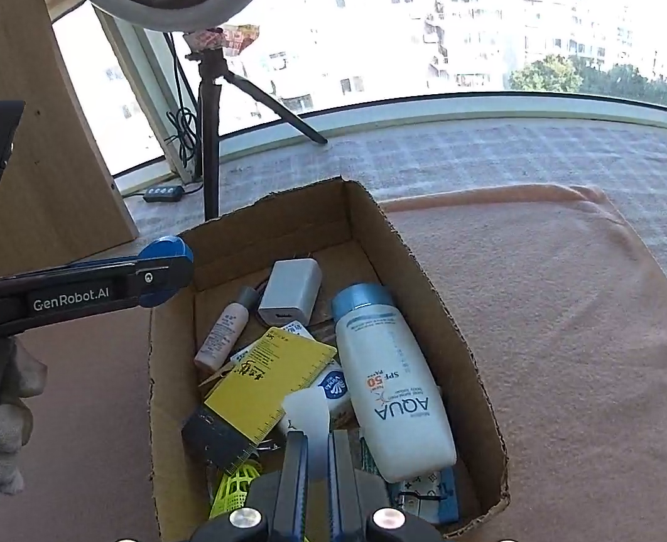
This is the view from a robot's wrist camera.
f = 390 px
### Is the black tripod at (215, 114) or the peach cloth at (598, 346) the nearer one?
The peach cloth.

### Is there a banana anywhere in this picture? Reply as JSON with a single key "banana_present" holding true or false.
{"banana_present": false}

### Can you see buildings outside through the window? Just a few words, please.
Yes, pale tall buildings.

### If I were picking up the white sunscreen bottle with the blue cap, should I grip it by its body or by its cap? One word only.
Body

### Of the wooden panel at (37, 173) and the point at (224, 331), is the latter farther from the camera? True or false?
False.

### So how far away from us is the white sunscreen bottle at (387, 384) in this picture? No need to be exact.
18 cm.

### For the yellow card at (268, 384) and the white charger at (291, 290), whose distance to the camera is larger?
The white charger.

